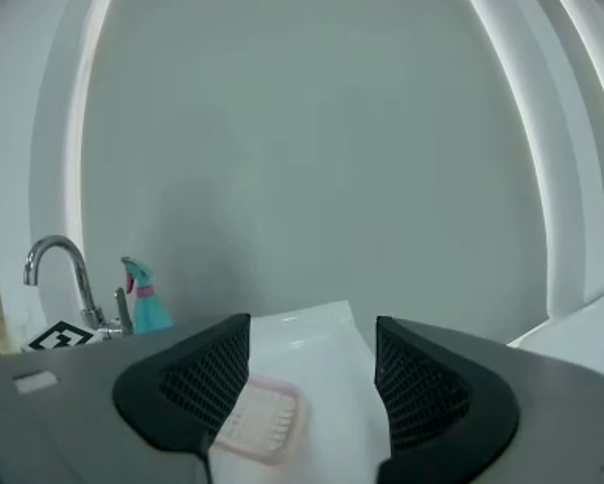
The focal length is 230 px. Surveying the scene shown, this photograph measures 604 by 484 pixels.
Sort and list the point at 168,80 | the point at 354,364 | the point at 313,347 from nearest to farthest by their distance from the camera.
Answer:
the point at 354,364 → the point at 313,347 → the point at 168,80

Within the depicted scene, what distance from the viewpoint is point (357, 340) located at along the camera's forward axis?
1.338 feet

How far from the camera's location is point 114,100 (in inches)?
21.86

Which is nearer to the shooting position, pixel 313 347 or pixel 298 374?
pixel 298 374

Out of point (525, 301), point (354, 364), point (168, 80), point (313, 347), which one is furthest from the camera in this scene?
point (525, 301)

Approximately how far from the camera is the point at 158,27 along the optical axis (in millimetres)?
533

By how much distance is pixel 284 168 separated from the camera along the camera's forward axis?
23.36 inches

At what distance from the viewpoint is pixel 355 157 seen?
596 millimetres

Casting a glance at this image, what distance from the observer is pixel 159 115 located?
22.33 inches

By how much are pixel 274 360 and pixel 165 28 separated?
1.013 meters

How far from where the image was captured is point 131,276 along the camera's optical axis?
0.388m

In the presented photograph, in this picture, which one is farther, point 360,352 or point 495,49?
point 495,49

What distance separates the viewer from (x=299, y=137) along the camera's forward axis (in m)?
0.587

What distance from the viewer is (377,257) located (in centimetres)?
62.3

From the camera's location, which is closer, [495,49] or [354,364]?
[354,364]

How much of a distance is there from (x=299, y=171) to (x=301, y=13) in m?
0.545

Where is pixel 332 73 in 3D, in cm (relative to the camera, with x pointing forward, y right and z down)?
(57.1, 8.5, -48.3)

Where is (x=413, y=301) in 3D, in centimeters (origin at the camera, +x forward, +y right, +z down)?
(63.8, 31.7, 17.7)

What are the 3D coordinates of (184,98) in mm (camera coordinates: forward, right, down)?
(565, -347, -402)

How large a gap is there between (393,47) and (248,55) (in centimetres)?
46.2

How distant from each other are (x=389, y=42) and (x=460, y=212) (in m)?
0.590

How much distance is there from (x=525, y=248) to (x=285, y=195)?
850 mm

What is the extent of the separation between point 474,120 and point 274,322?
2.748 ft
